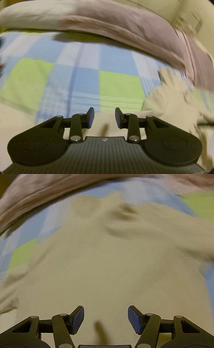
Does the point at (110, 261) appear closer to the camera than the point at (101, 315) in this picture? Reply YES or NO. NO
Between the cream garment at (105, 263) and the mauve quilt at (69, 184), which is nearer the lens? The cream garment
what's the gap in depth from the sleeve at (203, 233) to the point at (11, 279) 13.2cm
Estimate the distance that separates the mauve quilt at (69, 184) and the cream garment at (105, 263). 34.3cm
camera to the point at (22, 189) distance pls 40.4cm
What's the depth of the point at (148, 204) in this frame? 26.7cm
Would you say the point at (28, 312) lies more than 17cm from where the camera is? Reply YES or NO. YES
